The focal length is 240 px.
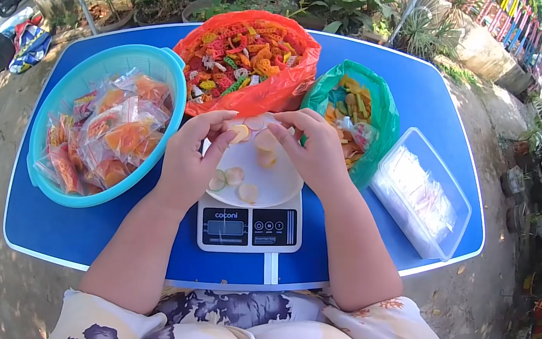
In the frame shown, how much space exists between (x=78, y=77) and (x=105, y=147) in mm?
210

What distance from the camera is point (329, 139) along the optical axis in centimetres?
29.1

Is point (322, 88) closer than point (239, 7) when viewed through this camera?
Yes

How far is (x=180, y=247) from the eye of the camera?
33.5 centimetres

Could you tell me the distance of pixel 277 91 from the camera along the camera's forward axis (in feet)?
1.224

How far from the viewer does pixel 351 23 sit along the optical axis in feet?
4.505

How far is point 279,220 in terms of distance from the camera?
35.9 cm

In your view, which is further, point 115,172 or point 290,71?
point 290,71

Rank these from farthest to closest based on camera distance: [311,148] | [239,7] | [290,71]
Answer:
[239,7] > [290,71] > [311,148]

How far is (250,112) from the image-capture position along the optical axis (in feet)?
1.243

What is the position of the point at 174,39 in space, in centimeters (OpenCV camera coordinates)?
(-25.8, -36.6, 55.1)

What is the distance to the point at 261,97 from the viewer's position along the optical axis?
0.370 meters

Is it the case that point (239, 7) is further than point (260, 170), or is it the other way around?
point (239, 7)

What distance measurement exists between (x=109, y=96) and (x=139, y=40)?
347mm

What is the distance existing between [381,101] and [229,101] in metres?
0.292

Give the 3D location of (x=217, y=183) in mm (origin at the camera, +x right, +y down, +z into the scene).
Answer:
(-77, 20, 343)

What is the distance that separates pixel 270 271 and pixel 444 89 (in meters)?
0.762

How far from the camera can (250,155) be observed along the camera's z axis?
36.1cm

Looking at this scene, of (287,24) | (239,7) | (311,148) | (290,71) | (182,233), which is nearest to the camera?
(311,148)

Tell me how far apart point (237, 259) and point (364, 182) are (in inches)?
10.02

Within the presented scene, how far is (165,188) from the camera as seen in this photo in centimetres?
27.1

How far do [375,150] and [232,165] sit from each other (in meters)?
0.255

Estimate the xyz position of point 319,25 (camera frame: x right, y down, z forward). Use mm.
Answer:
(401, -1123, 1601)
